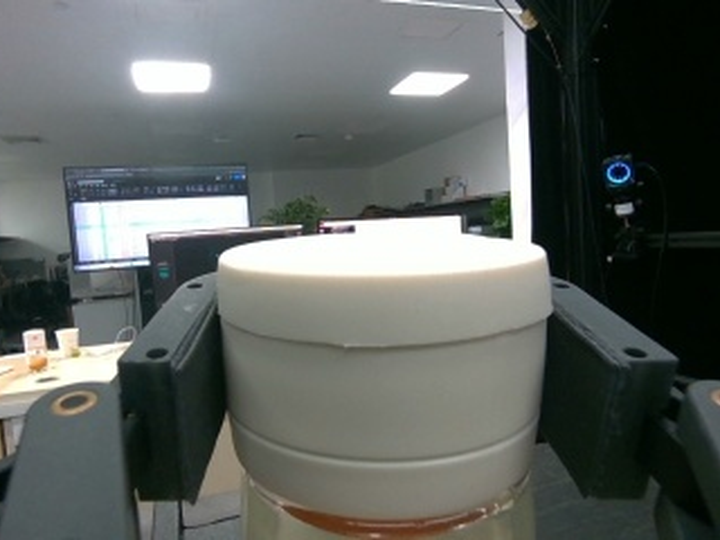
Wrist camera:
### Please tell me the depth of point (106, 124) as seen from the camera.
1. 93.5 cm
2. 199.8 cm
3. 912.9 cm
4. 427.1 cm
4. 427.1 cm

### camera distance: point (469, 511) less than point (120, 64)?
1. No
2. Yes
2. Yes

### So how far away from us is point (574, 453) in this picture?
1. 14.7 cm
2. 8.2 cm
2. 8.2 cm

### Find the distance between point (325, 460) and point (106, 124).
1. 294.7 cm
2. 495.9 cm
2. 495.9 cm

### Need depth of point (397, 406) from the camera.
1. 6.9 cm
2. 10.4 cm
1. 6.9 cm

